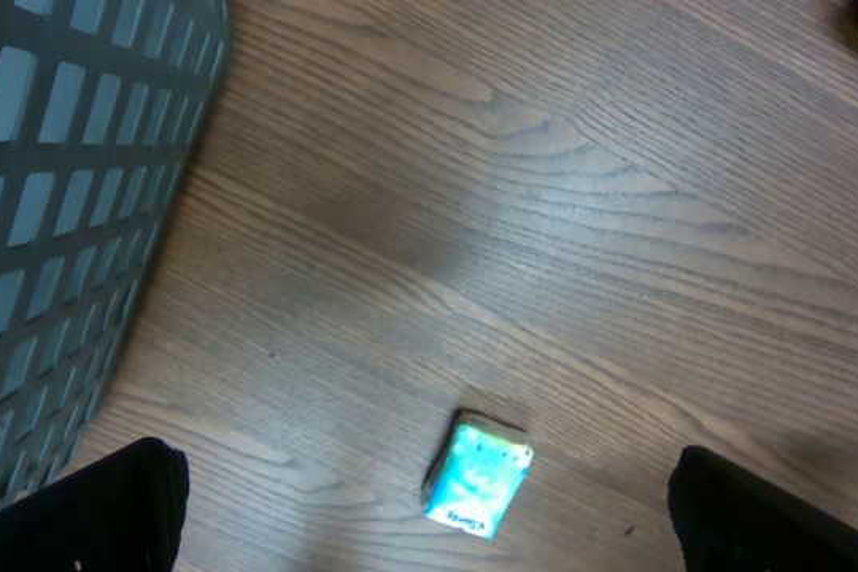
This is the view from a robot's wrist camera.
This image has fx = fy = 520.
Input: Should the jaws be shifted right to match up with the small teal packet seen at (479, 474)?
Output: yes
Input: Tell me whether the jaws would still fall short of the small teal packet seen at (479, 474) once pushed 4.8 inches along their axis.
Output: yes
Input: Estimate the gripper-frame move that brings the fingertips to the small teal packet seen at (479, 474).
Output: right 1.4 inches, then down 7.4 inches, then forward 7.0 inches
